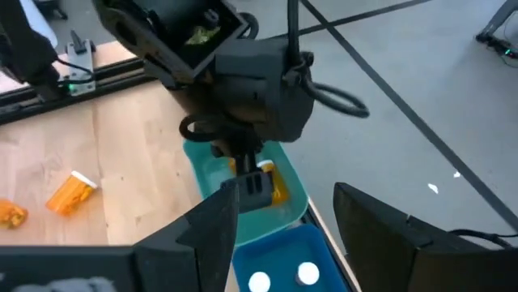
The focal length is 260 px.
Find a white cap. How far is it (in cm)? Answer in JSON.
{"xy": [308, 274], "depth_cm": 33.0}
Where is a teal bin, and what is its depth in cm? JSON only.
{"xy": [261, 222], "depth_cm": 42.5}
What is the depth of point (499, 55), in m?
1.925
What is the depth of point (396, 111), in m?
1.633
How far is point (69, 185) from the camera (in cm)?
42.3
